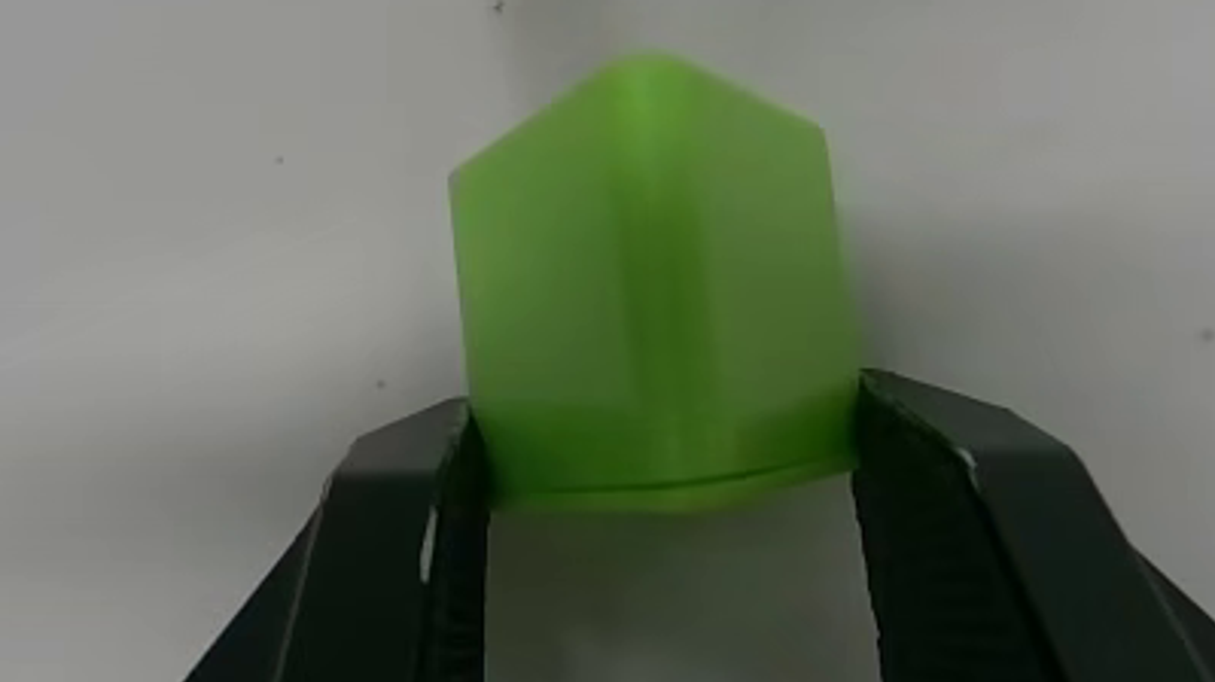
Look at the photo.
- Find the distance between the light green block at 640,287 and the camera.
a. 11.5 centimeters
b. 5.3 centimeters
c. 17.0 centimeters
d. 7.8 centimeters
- d
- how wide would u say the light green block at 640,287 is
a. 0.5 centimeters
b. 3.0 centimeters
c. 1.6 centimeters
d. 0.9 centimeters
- b
